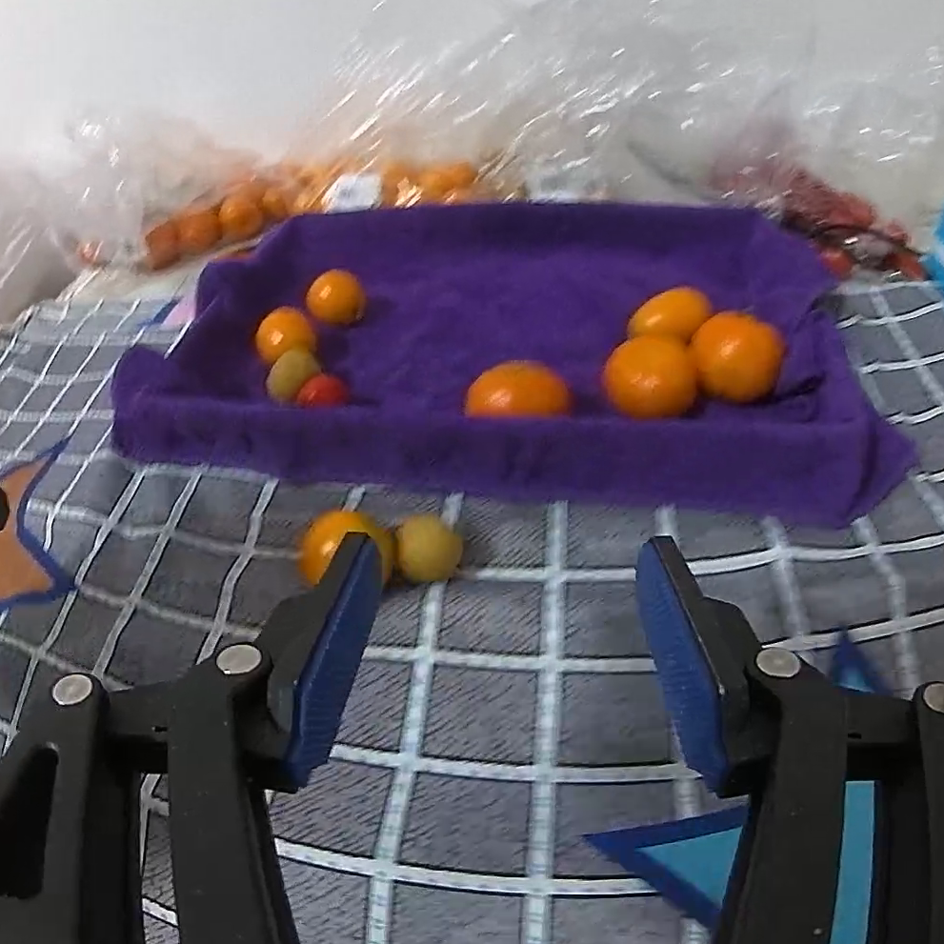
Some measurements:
The small yellow fruit located at (431, 548) measures 2.4 centimetres across.
From the camera's viewpoint, the farther of the small yellow fruit located at (431, 548) and the orange located at (737, 354) is the orange.
The purple towel located at (468, 290) is at a depth of 35.5 centimetres.
